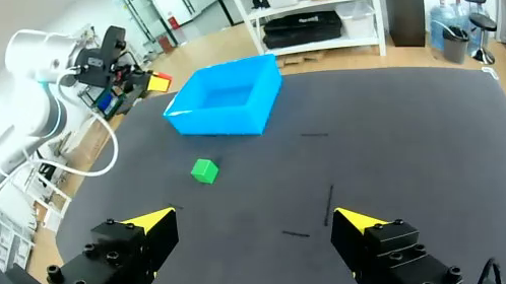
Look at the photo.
To fit around the green cube, the fingers should spread 4.2 centimeters.
